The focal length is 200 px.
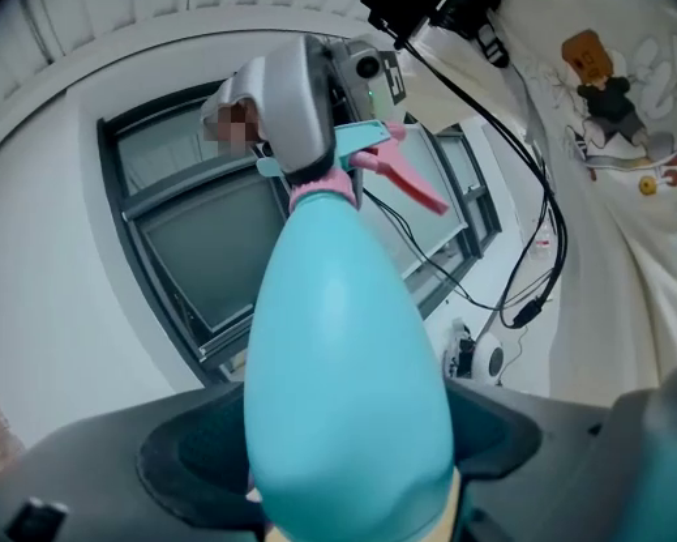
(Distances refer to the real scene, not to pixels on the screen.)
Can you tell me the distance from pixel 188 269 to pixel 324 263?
1242mm

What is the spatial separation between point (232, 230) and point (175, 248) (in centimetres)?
34.5

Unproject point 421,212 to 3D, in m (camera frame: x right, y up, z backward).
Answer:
(0.740, 0.535, -1.655)

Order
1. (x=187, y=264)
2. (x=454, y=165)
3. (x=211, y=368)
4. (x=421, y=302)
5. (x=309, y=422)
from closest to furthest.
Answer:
(x=309, y=422)
(x=211, y=368)
(x=187, y=264)
(x=421, y=302)
(x=454, y=165)

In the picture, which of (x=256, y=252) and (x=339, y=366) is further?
(x=256, y=252)

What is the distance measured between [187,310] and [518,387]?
2.093 m

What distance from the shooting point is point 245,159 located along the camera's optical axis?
94.8cm

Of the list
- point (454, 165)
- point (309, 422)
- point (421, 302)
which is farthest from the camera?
point (454, 165)

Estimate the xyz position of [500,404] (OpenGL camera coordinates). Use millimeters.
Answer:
(66, -53, -55)

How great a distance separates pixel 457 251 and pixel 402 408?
2.496m

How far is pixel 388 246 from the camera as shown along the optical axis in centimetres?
146.1

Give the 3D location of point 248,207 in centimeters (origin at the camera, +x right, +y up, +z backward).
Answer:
(-54.2, 39.0, -111.9)

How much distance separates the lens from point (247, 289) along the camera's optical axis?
3.909 feet

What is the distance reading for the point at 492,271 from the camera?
177.9cm

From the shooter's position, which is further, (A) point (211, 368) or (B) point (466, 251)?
(B) point (466, 251)

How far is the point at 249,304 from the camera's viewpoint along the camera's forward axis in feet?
3.985

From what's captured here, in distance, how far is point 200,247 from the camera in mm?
1009

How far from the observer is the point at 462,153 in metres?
2.166

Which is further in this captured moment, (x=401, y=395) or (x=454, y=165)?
(x=454, y=165)

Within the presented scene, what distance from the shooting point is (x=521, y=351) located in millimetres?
1050

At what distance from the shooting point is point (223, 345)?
0.860 m

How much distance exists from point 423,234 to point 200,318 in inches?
71.29
